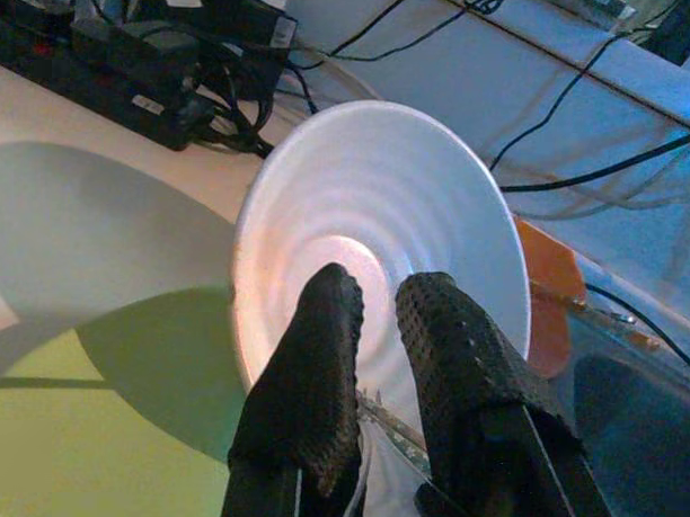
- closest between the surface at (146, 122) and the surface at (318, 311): the surface at (318, 311)
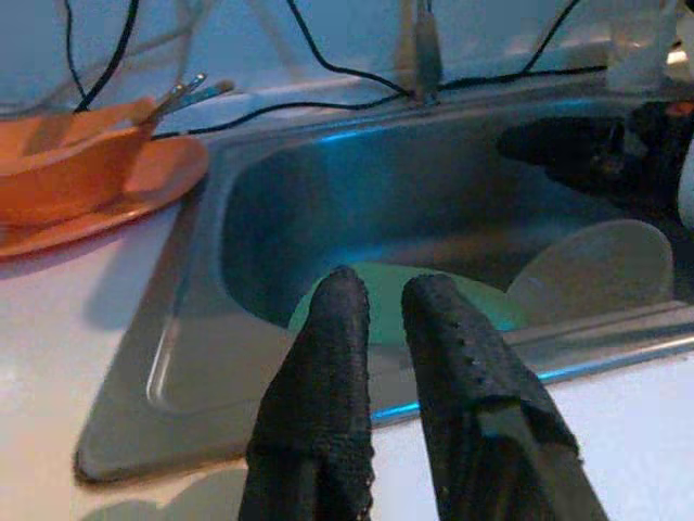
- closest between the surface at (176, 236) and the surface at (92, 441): the surface at (92, 441)
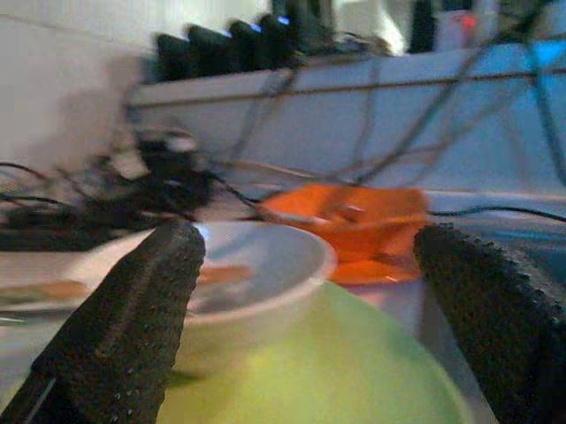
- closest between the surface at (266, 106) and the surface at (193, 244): the surface at (193, 244)
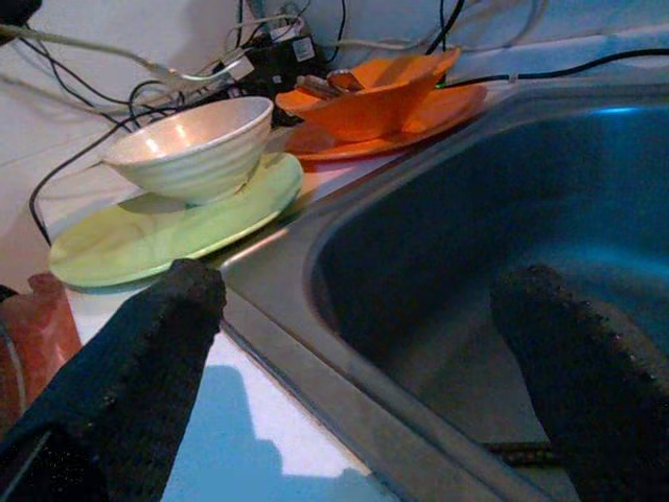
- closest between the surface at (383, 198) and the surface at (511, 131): the surface at (383, 198)
